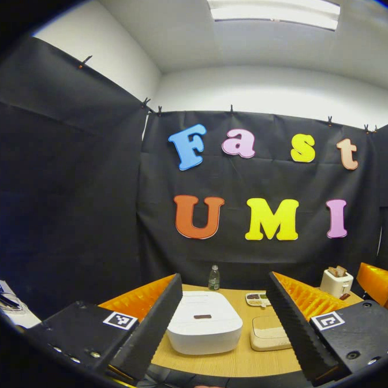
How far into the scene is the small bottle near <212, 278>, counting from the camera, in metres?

0.881

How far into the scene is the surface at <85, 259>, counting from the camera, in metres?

0.822

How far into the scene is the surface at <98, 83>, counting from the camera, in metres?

0.834

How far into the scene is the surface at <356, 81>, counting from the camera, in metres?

1.173

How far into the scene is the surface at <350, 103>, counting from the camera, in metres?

1.202

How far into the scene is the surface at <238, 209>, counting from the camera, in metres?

1.151

